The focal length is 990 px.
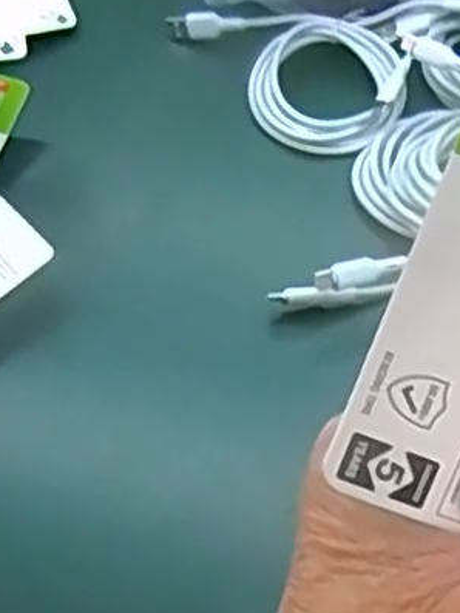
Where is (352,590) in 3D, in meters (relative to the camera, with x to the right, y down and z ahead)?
(0.023, 0.052, 0.186)

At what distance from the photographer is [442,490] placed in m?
0.19

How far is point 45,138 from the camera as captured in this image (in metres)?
0.51

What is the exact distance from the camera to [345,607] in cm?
18.4

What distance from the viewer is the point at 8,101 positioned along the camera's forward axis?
50.5 centimetres

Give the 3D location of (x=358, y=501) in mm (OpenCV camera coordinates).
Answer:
(25, 37, 193)

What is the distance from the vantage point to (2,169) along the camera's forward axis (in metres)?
0.50

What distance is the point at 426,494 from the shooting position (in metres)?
0.19

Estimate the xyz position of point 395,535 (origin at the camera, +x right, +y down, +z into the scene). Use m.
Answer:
(0.031, 0.043, 0.189)

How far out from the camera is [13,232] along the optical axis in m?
0.45

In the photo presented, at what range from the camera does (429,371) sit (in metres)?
0.18

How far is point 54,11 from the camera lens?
554mm
